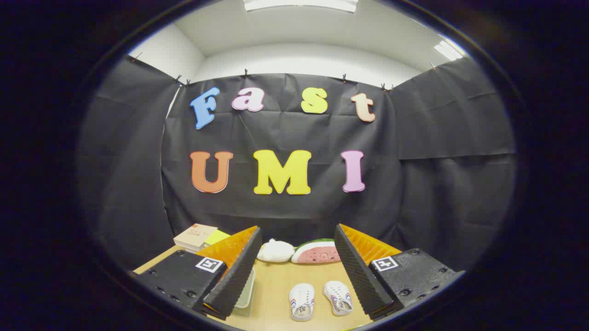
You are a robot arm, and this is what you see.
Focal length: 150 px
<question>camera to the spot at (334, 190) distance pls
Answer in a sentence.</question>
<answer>The spot at (334, 190) has a depth from the camera of 0.855 meters.</answer>
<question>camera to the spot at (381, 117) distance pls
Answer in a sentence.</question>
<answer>The spot at (381, 117) has a depth from the camera of 0.942 meters.</answer>
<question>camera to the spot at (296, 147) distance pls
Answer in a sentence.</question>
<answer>The spot at (296, 147) has a depth from the camera of 0.852 meters.</answer>
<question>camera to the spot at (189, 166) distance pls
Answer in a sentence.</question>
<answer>The spot at (189, 166) has a depth from the camera of 0.758 meters.</answer>
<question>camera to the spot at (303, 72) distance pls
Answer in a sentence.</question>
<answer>The spot at (303, 72) has a depth from the camera of 0.916 meters.</answer>
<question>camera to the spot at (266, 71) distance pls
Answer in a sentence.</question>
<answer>The spot at (266, 71) has a depth from the camera of 0.875 meters.</answer>
